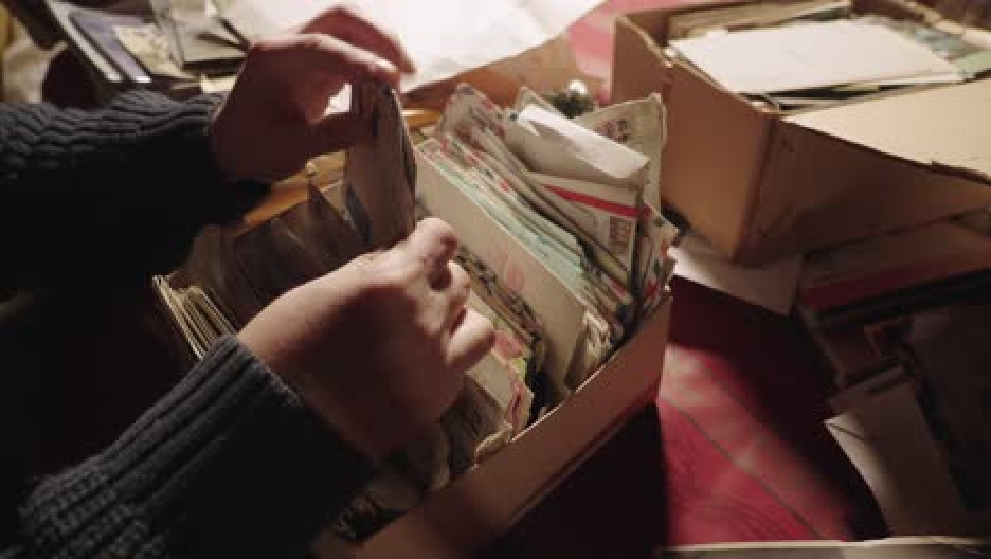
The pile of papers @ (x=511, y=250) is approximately 27.0 cm in width.
